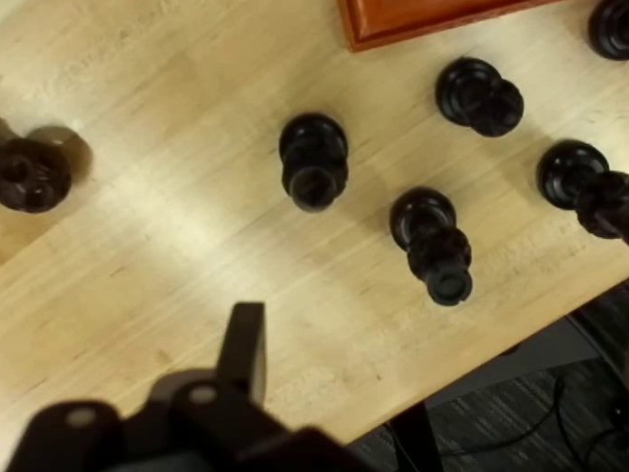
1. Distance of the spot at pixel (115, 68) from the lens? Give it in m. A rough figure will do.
0.29 m, roughly.
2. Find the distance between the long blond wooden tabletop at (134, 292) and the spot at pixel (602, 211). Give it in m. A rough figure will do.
Estimated: 0.22 m.
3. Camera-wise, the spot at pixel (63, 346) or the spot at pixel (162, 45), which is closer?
Going with the spot at pixel (162, 45).
